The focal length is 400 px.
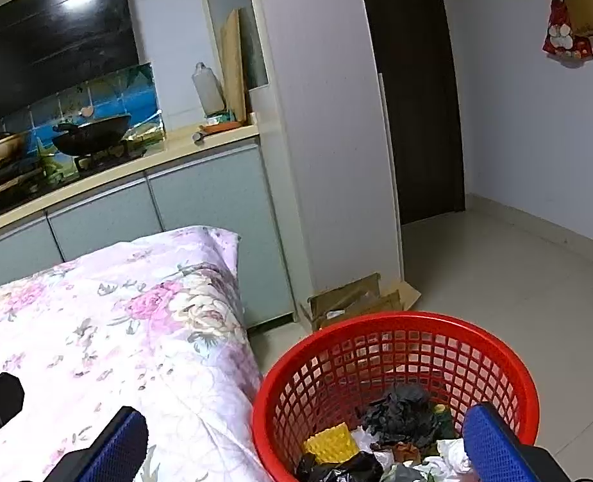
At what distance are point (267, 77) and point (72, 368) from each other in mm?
888

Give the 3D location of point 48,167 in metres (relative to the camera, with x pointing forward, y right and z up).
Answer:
(1.519, -1.115, 0.372)

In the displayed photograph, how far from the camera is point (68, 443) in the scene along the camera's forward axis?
0.750 ft

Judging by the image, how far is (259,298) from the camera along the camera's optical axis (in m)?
1.455

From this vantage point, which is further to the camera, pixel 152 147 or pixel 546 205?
pixel 546 205

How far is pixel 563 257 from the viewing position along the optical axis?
5.231ft

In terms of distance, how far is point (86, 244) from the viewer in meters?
1.168

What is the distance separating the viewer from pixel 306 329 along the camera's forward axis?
4.723 ft

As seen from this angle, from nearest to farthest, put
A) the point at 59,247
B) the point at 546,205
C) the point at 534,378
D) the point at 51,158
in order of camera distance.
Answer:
1. the point at 534,378
2. the point at 59,247
3. the point at 51,158
4. the point at 546,205

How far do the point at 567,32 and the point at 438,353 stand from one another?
1.686 m

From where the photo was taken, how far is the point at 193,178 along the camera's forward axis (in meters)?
1.237

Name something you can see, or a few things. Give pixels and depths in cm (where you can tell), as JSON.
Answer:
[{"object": "pink floral quilt", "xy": [155, 393], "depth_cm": 27.1}, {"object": "flattened cardboard box", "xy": [359, 297], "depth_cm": 122.2}, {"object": "red mesh basket", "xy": [392, 355]}]

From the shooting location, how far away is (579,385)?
35.83 inches

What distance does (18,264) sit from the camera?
109.4 cm

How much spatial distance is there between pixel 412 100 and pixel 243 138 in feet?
4.085

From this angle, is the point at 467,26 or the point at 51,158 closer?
the point at 51,158

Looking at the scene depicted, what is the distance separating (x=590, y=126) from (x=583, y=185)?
0.970 ft

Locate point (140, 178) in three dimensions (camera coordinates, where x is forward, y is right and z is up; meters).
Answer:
(1.179, -0.491, 0.211)
